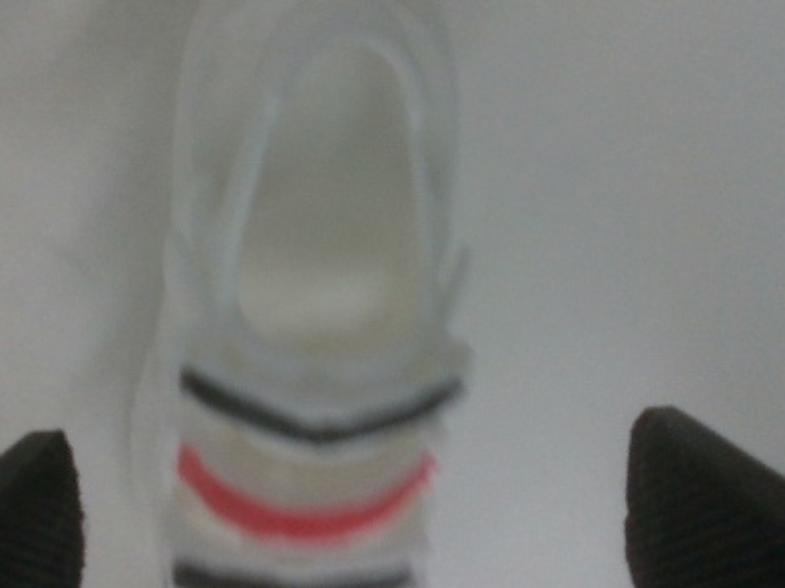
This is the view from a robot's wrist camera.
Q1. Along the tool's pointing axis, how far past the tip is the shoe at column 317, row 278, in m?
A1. ~0.034 m

